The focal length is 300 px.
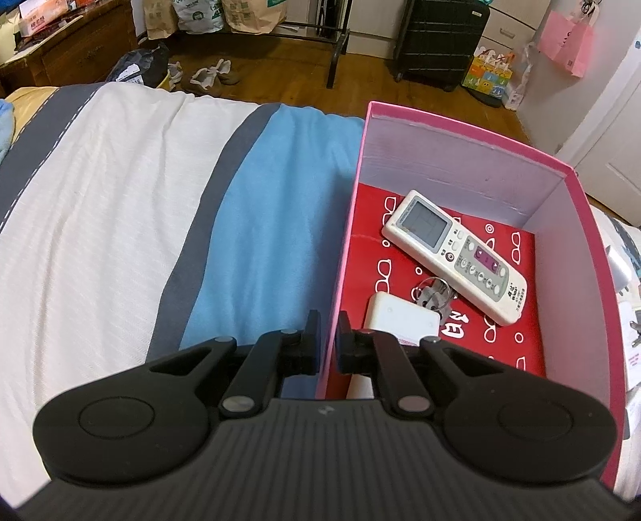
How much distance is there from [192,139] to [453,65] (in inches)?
52.79

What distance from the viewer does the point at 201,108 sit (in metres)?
0.33

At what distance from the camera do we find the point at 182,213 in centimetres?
25.0

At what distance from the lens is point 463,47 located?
1026 mm

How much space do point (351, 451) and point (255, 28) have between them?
4.398 feet

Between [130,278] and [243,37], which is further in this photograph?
[243,37]

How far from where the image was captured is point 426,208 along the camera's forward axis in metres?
0.23

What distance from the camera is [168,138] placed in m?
0.29

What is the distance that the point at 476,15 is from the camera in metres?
0.86

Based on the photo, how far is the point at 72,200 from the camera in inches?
9.47

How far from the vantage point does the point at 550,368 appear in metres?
0.19

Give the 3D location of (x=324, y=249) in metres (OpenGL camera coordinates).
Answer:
(0.001, 0.000, -0.247)

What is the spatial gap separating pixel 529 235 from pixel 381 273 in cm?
17.6

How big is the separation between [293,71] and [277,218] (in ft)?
3.80

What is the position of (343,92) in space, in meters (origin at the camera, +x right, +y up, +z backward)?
(0.079, 0.639, -1.105)

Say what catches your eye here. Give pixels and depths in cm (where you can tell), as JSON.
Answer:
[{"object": "black suitcase", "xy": [437, 40], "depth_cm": 101.7}, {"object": "key ring", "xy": [435, 295]}, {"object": "pink box", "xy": [577, 225], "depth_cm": 18.9}, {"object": "white remote", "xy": [453, 257], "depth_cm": 21.4}, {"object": "white flat adapter", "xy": [401, 317], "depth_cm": 18.0}]

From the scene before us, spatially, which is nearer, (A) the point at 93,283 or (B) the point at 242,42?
(A) the point at 93,283
